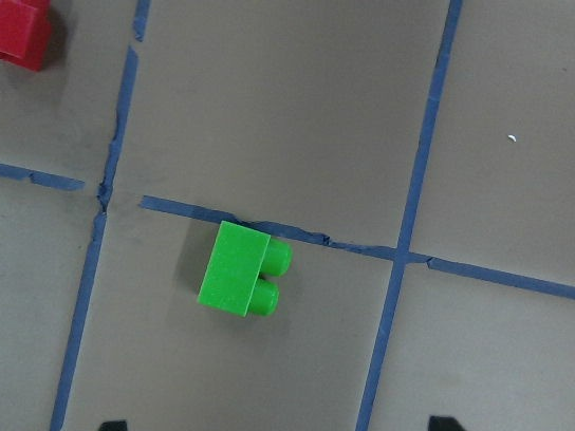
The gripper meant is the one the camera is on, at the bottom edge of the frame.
### Distance of the green brick located at (242, 269) from the gripper fingertips? Reply in plain English.
The fingertips are 20.3 cm from the green brick located at (242, 269).

